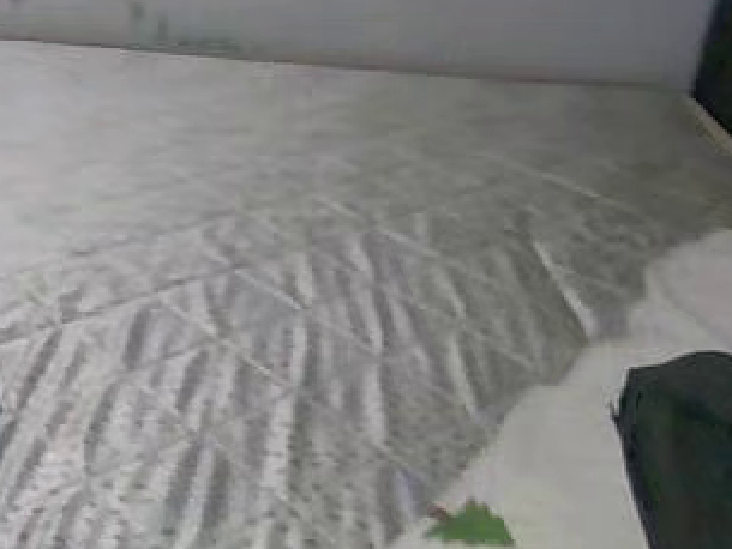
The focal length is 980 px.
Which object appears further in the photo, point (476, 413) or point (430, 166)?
point (430, 166)

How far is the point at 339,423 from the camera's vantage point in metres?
0.727

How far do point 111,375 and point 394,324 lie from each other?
251 millimetres

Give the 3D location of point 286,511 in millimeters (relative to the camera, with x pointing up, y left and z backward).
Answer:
(-157, 53, -635)

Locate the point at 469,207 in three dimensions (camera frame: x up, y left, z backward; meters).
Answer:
(0.070, -0.107, -1.084)

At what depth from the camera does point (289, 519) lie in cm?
62.8

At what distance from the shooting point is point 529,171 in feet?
3.897

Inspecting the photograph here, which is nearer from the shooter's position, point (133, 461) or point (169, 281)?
point (133, 461)

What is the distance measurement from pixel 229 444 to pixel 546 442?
0.240m

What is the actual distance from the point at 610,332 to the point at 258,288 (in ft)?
1.027

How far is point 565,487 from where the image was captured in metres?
0.504

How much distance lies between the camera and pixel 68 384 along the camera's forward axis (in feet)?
2.375

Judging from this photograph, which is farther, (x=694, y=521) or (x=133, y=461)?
(x=133, y=461)

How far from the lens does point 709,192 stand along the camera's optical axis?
1183 millimetres

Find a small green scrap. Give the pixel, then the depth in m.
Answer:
(474,528), 0.488 m

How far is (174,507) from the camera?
0.624 metres

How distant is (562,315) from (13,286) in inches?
19.34

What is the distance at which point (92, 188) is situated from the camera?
1027 mm
